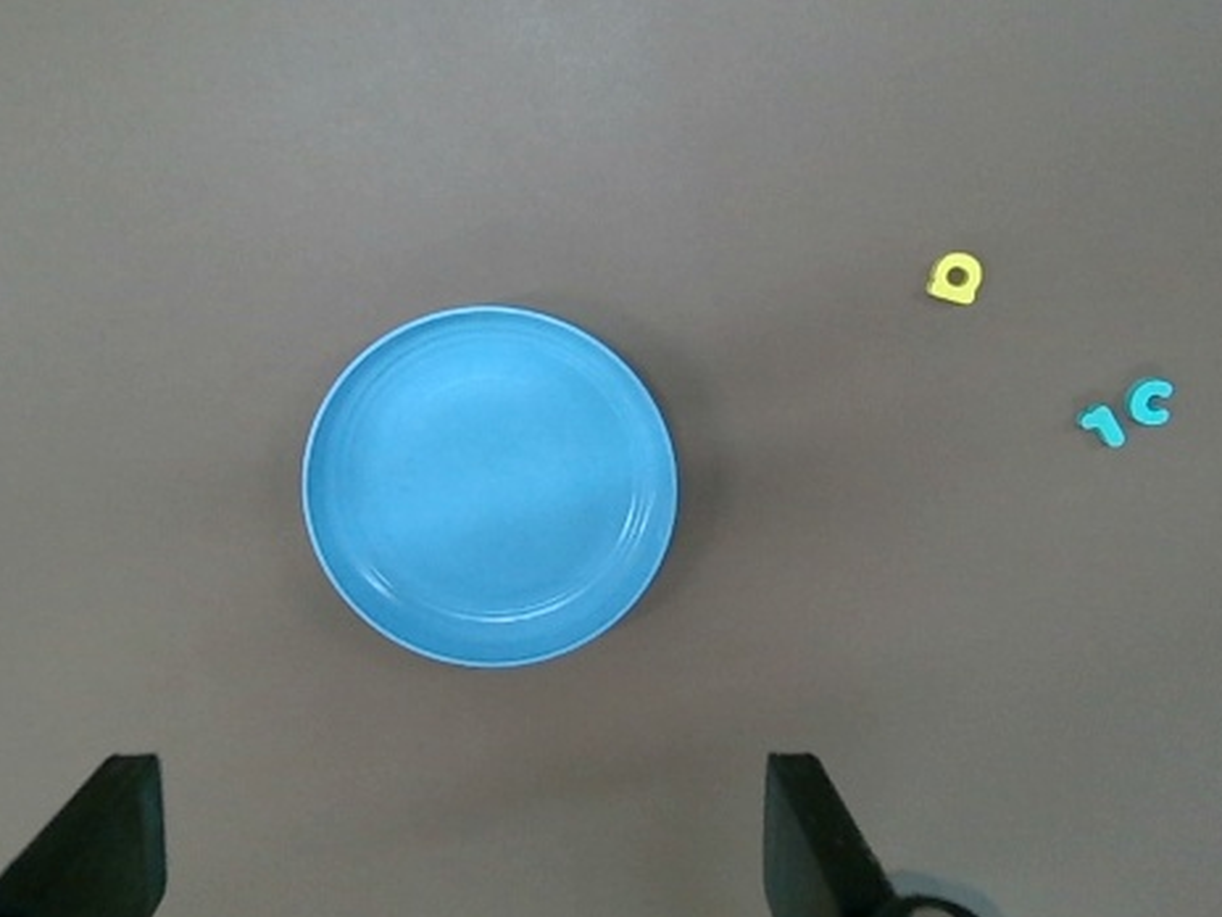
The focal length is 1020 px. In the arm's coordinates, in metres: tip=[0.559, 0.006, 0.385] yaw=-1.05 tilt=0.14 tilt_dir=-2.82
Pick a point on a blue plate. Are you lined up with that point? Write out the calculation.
Blue plate: pixel (493, 486)
Spot straight below the gripper: (531, 346)
Gap right in the picture ~ -0.022 m
Gap up in the picture ~ -0.077 m
Picture right, in the arm's axes = (cos(yaw), sin(yaw)) = (cos(-1.05), sin(-1.05)) = (0.498, -0.867)
Picture up, in the arm's axes = (-sin(yaw), cos(yaw)) = (0.867, 0.498)
Move = gap right * picture right + gap up * picture up = -0.022 * (0.498, -0.867) + (-0.077) * (0.867, 0.498) = (-0.078, -0.019) m
Goal = tip + move = (0.559, 0.006) + (-0.078, -0.019) = (0.481, -0.013) m
Length of the move = sqrt((-0.078)**2 + (-0.019)**2) = 0.080 m
Lined up (within 0.02 m)? 0.080 >= 0.02, so no
